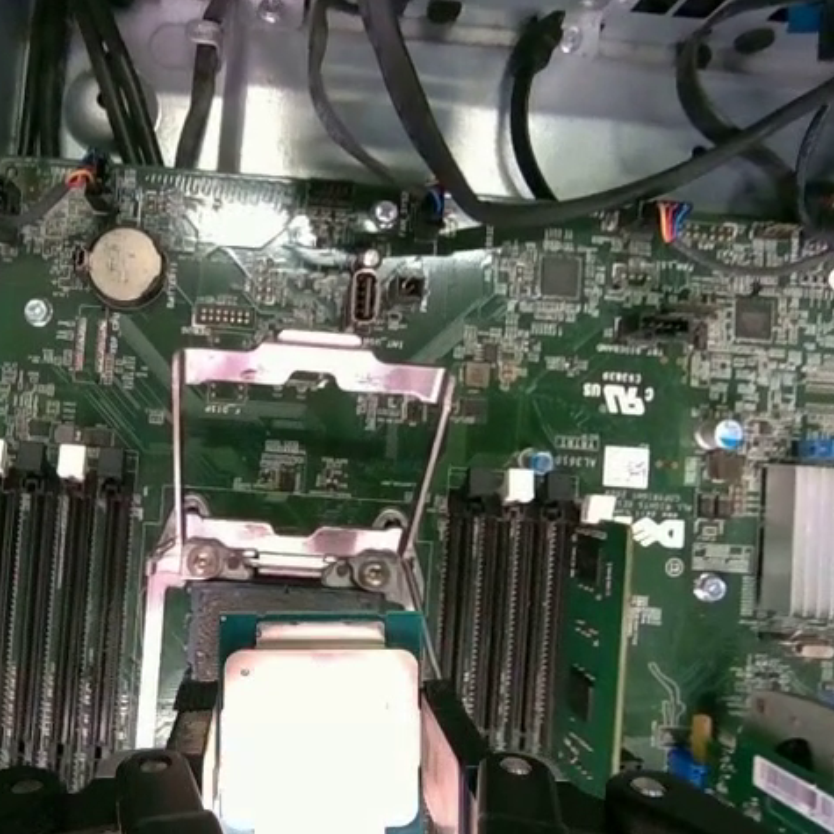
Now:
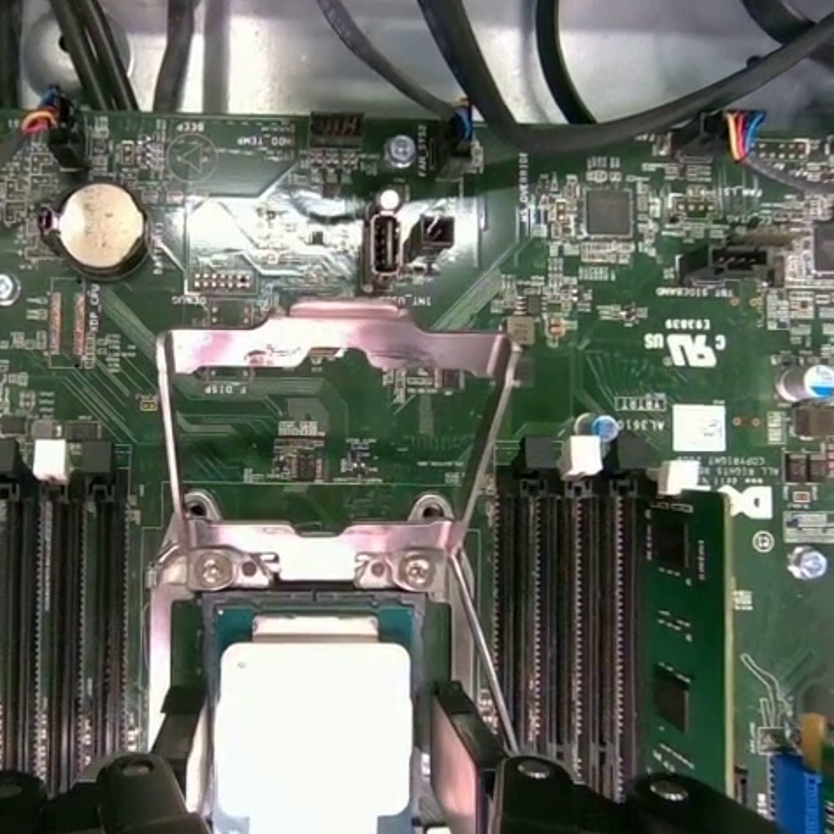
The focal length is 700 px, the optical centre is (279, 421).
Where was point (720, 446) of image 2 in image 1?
[643, 484]
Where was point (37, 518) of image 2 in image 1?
[56, 510]
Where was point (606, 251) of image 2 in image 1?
[556, 310]
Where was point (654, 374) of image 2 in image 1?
[590, 418]
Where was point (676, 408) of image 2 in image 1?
[608, 448]
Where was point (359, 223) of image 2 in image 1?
[344, 274]
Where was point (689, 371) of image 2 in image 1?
[620, 417]
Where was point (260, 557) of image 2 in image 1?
[243, 553]
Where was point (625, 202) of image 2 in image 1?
[575, 269]
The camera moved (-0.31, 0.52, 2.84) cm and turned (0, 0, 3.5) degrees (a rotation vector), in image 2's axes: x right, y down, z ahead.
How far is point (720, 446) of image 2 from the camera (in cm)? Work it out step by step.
In image 1: (643, 484)
Lens distortion: small
Without the rotation = (643, 484) rotated by (0, 0, -3.5) degrees = (646, 462)
Disparity in x = 646 - 720 = -74 px
Pixels from centre = 646 - 279 = 367 px
Depth = (focal length · move right - pixels from centre · move ahead) / disparity = (700 · (-0.31) - 367 · 2.84) / (-74) = (-217 - 1042.28) / (-74) = -1259.28 / (-74) = 17.0 cm
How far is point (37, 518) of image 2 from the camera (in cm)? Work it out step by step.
In image 1: (56, 510)
Lens distortion: small
Without the rotation = (56, 510) rotated by (0, 0, -3.5) degrees = (62, 523)
Disparity in x = 62 - 37 = 25 px
Pixels from centre = 62 - 279 = -217 px
Depth = (focal length · move right - pixels from centre · move ahead) / disparity = (700 · (-0.31) - (-217) · 2.84) / 25 = (-217 - (-616.28)) / 25 = 399.28 / 25 = 16.0 cm
